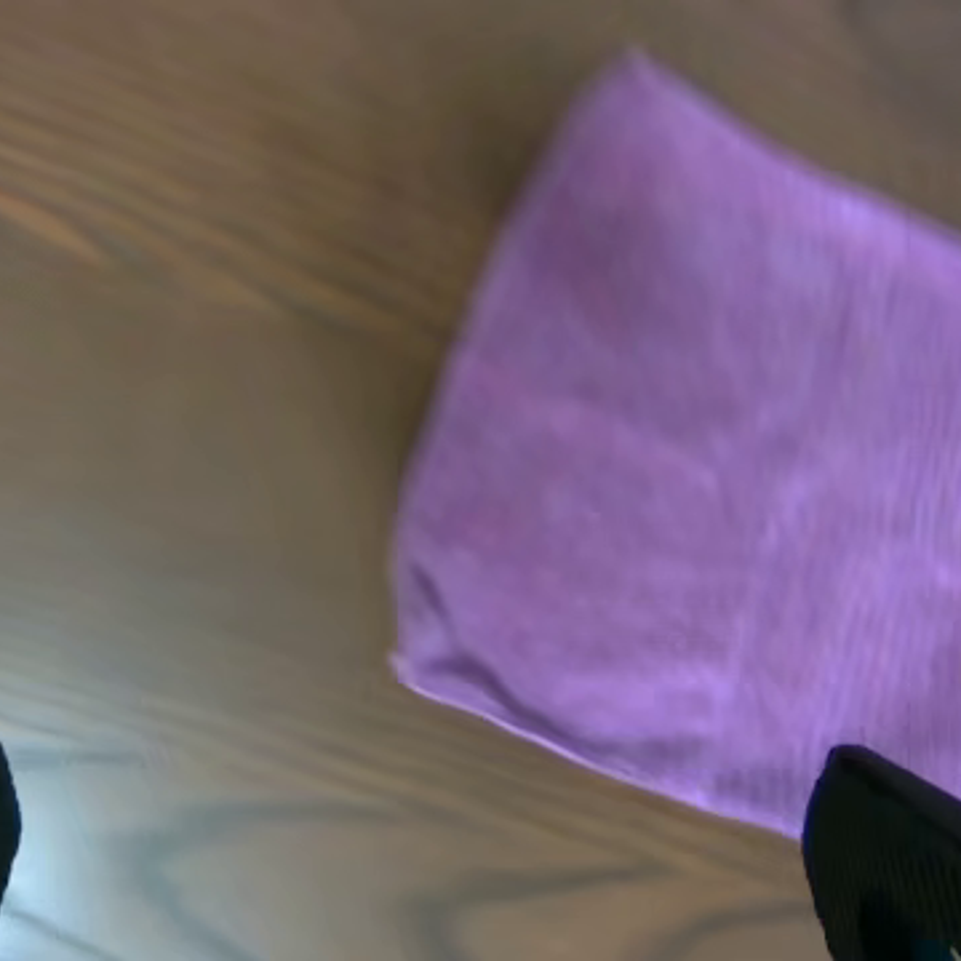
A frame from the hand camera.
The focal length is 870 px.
Prompt: The cloth at <751, 463> within 80 cm of the fingers' ends?
Response: Yes

